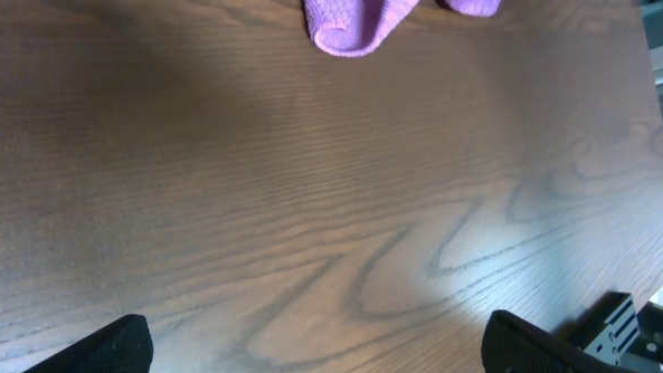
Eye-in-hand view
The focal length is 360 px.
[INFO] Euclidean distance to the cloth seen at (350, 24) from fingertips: 0.28 m
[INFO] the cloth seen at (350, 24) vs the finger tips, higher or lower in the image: higher
